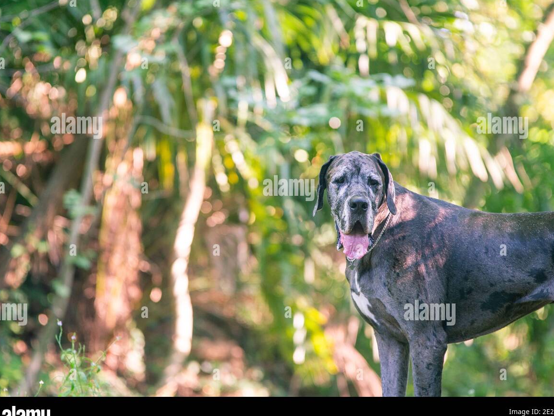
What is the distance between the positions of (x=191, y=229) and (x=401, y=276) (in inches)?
187

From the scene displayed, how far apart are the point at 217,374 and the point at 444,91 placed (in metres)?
3.94

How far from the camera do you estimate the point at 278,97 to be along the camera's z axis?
646cm

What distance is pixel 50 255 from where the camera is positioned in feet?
25.1

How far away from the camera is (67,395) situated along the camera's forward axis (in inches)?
138

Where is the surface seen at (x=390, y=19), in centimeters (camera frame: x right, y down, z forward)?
(122, -201, 742)

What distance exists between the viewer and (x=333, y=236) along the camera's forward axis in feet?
26.0

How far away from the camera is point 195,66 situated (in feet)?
23.6

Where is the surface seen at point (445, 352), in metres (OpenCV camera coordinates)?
(0.70, 0.60, 2.88)

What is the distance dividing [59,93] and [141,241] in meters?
2.02

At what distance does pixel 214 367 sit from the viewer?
9.00 metres

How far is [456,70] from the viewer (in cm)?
770

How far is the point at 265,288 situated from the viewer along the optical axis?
7301 mm

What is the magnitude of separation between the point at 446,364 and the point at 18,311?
5578mm

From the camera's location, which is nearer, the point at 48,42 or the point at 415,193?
the point at 415,193

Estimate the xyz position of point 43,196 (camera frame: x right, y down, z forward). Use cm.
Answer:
(-254, -13, 761)

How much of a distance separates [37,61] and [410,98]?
3945mm

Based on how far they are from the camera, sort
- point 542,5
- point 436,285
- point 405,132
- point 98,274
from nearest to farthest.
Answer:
point 436,285
point 405,132
point 98,274
point 542,5

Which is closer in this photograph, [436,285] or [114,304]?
[436,285]

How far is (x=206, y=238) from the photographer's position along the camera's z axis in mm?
8327

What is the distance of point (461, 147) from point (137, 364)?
15.5 feet

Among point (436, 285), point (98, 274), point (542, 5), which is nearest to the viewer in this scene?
point (436, 285)

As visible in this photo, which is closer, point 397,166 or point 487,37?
point 397,166
